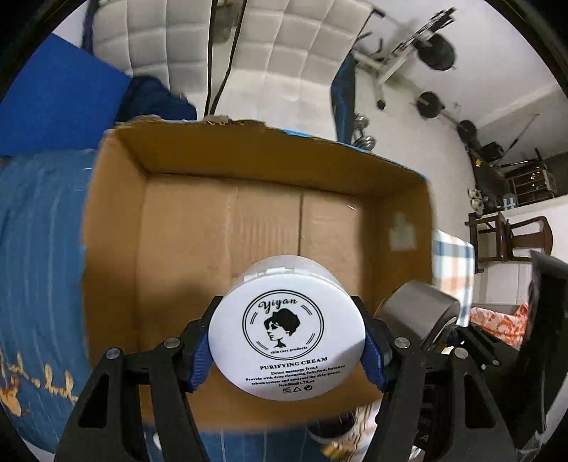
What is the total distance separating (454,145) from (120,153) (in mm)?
2598

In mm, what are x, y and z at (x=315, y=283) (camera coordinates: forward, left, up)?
(85, -12, -17)

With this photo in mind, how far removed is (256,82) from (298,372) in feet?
2.67

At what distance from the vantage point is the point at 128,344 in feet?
0.58

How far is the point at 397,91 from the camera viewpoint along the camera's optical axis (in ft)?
4.67

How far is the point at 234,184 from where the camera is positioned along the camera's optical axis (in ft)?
0.83

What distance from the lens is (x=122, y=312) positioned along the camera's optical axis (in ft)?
0.57

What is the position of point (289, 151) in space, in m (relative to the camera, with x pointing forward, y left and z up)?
(0.196, -0.005, 0.084)

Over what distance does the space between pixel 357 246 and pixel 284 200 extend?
4.62 inches

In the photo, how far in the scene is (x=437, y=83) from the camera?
4.190 ft

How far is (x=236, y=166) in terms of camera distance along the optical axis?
22.4cm

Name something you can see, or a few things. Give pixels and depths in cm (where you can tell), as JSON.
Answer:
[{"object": "white cream jar", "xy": [287, 334], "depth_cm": 8.6}, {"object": "blue striped cloth", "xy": [39, 231]}, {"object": "open cardboard box", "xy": [117, 220], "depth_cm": 16.5}]

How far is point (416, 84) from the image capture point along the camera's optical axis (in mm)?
1398

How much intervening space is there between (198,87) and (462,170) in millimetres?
2344

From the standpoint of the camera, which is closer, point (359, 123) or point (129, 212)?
point (129, 212)

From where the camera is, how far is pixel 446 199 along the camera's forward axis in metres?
1.41

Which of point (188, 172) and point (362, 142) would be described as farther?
point (362, 142)

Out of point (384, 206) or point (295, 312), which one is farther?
point (384, 206)
